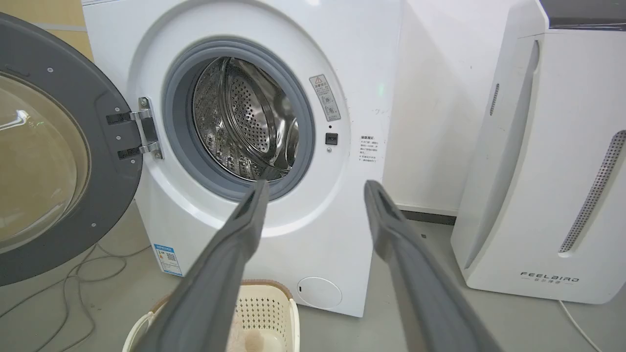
The z-distance from the camera to pixel (471, 209) is 28.0 inches.
The z-distance from the camera to pixel (382, 112) is 15.2 inches.
Between pixel (317, 290) and pixel (381, 272), the object deeper in the scene is pixel (381, 272).
As the crow flies, pixel (170, 72) to pixel (471, 209) is 33.5 inches.
The Euclidean distance from pixel (317, 290) to pixel (255, 216) measures 22.4 inches.
